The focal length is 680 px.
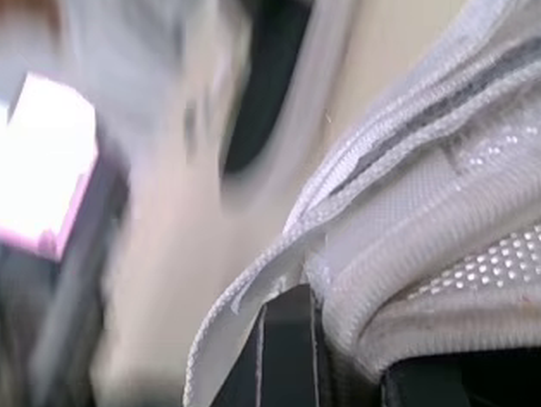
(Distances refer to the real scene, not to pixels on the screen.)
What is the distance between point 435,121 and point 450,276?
23 mm

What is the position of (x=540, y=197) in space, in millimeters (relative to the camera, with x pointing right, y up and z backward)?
(27, 1, -67)

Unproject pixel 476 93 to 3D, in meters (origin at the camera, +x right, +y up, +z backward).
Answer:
(0.024, 0.013, -0.080)

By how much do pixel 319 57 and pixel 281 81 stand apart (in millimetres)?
22

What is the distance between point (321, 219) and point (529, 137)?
0.03 m

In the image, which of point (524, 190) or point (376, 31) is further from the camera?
point (376, 31)

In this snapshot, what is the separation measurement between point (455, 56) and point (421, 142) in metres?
0.01

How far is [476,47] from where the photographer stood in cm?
8.8

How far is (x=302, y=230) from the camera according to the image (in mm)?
95

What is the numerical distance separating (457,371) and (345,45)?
0.29m

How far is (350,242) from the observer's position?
80mm

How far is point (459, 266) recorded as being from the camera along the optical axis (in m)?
0.07

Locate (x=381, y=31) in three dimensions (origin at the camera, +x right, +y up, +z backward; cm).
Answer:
(5.0, 7.6, -30.4)

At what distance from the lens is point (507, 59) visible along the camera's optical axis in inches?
3.25

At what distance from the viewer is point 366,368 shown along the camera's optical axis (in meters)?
0.07

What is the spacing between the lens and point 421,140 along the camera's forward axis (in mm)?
83

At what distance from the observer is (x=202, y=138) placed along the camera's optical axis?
1.934 ft

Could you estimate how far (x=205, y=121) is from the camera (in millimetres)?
602
